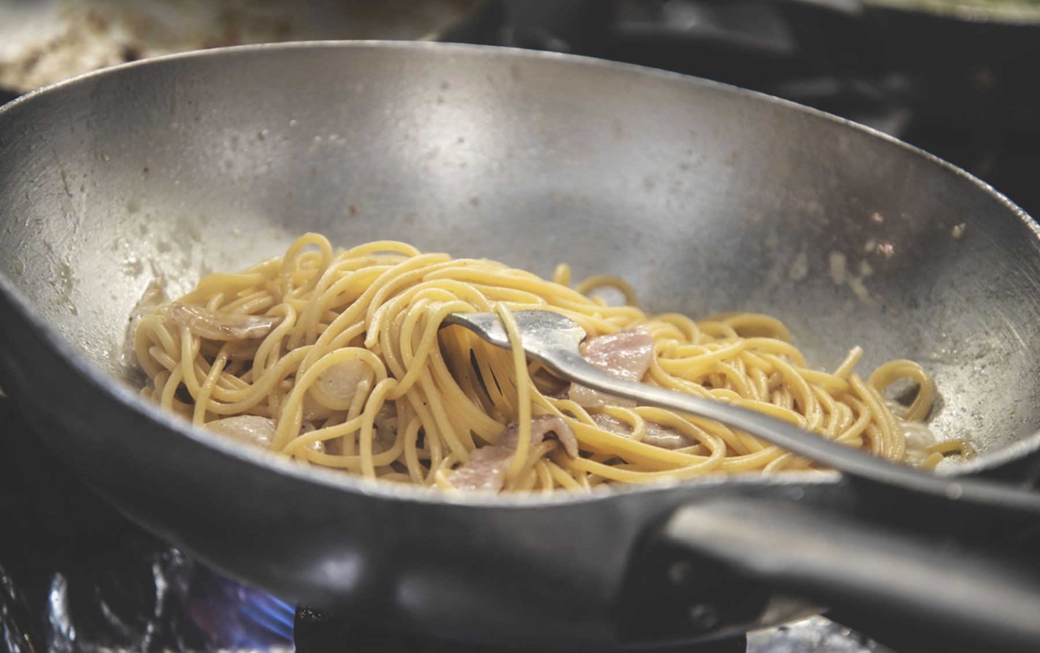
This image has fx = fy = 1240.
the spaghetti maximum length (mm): 204
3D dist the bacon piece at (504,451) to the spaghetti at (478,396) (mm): 25
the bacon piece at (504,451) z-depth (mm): 283
